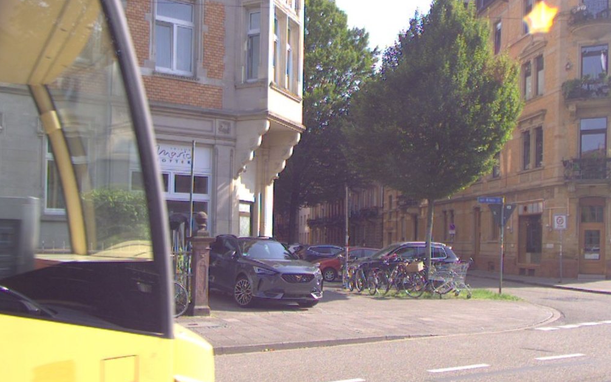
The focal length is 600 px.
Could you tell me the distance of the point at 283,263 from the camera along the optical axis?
302 cm

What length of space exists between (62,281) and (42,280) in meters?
0.07

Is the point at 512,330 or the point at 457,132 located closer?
the point at 512,330

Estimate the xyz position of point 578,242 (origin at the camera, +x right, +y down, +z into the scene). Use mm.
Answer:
(13246, 2448, 29437)

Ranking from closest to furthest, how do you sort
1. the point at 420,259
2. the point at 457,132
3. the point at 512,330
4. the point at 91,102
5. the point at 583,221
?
the point at 91,102
the point at 512,330
the point at 457,132
the point at 420,259
the point at 583,221

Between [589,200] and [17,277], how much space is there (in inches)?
1216

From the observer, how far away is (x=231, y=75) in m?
2.65

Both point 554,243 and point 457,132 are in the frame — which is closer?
point 457,132

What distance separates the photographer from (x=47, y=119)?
165 inches

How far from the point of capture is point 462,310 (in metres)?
14.4

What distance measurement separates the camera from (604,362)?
806cm

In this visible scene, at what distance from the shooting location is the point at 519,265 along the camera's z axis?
31.8m

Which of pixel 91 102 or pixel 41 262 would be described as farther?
pixel 91 102

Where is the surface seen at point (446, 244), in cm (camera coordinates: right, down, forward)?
(968, 357, 4145)

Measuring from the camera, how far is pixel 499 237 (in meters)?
34.4

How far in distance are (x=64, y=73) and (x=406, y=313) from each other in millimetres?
10353

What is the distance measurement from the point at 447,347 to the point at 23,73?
737 centimetres

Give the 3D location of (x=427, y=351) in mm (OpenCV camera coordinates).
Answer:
(1811, 2299, 8834)

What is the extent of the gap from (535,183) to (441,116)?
15.5m

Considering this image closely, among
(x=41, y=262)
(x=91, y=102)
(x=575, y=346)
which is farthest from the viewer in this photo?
(x=575, y=346)

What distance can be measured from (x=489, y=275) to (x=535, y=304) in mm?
14516

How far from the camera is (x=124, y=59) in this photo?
3212 mm

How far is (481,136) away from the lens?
1737 centimetres
